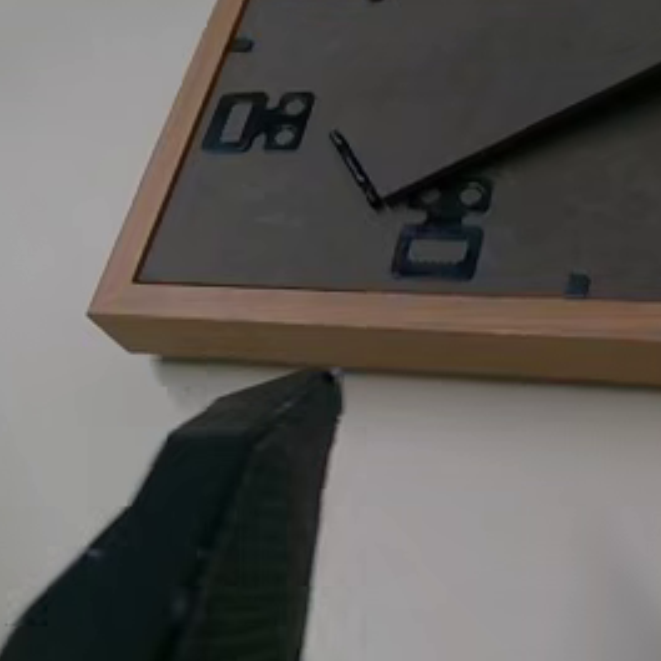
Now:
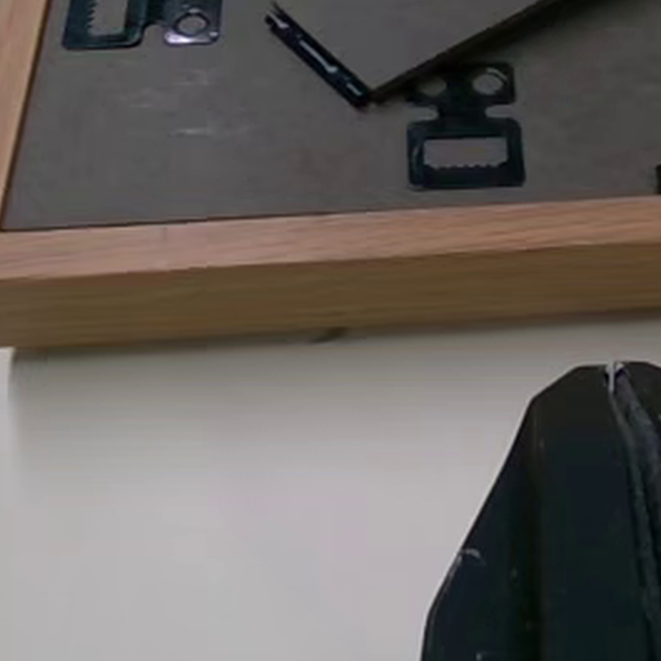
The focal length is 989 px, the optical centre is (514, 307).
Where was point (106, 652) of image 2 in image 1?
hidden
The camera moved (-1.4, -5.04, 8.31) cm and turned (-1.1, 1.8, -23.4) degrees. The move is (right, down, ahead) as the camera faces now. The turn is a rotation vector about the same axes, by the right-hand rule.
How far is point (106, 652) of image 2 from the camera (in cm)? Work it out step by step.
Same point in image 1: hidden, so can't triangulate
Depth by eye: about 14.3 cm
